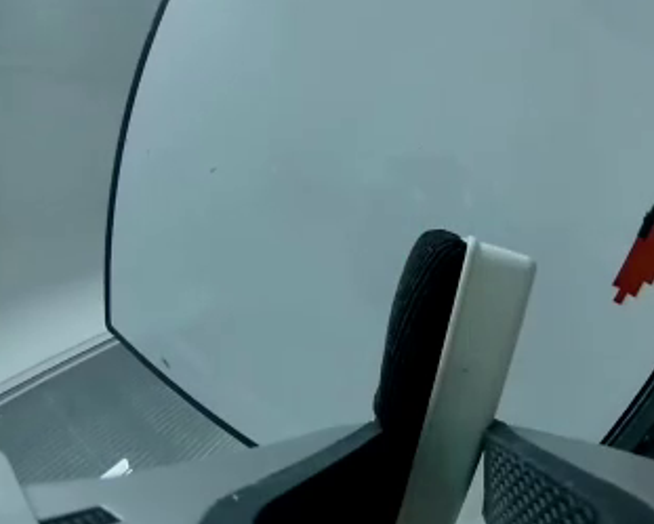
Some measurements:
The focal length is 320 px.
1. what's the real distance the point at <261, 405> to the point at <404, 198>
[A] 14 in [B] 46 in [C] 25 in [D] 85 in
A
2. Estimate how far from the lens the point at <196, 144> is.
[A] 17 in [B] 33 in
A
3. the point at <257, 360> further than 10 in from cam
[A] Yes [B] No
A
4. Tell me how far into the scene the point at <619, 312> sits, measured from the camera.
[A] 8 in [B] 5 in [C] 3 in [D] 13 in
A
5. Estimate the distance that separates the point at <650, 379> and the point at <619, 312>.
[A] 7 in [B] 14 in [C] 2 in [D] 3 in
D
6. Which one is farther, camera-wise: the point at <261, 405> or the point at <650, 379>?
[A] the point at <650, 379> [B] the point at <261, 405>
B
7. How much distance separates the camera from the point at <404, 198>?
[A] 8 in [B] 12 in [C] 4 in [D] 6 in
B
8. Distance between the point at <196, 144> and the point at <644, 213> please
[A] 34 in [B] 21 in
B
